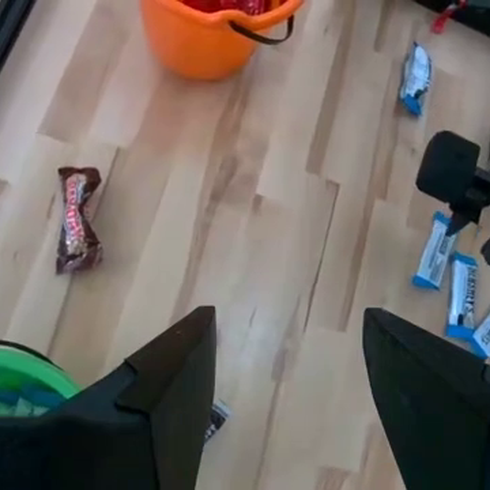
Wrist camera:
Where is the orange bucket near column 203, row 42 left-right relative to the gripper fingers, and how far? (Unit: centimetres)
Left: 5 centimetres.
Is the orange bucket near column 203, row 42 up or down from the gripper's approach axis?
Up.
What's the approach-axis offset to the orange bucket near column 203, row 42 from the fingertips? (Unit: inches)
13 inches.
